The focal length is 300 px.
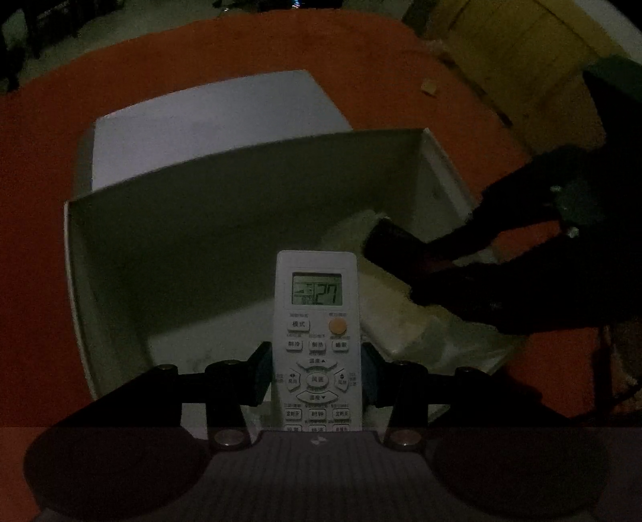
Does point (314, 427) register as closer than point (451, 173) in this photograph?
Yes

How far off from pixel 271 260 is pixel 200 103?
0.253 meters

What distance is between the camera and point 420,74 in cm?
54.6

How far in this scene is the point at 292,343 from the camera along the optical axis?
0.136 metres

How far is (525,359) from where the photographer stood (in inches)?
13.39

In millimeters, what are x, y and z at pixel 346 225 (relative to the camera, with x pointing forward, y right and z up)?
(333, 32, 60)

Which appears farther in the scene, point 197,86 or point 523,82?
point 523,82

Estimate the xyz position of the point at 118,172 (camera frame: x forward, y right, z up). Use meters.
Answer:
(0.286, -0.237, 0.127)

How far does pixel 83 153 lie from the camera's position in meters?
0.295

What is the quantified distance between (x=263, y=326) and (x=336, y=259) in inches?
5.96

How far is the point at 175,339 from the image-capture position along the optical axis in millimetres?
255

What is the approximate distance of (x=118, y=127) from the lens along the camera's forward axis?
308 millimetres

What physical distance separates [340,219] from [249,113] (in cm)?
19.2

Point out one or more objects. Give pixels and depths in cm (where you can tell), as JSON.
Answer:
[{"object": "orange tablecloth", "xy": [36, 241]}, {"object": "open white box", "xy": [241, 165]}, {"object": "small scrap", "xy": [429, 86], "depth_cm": 52.9}, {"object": "white air-conditioner remote", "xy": [317, 321], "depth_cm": 14.0}, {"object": "stick", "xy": [389, 241]}]

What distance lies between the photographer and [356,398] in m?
0.131

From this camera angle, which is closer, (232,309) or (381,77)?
(232,309)

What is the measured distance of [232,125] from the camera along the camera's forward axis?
339 millimetres

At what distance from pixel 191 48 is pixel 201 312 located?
513 millimetres
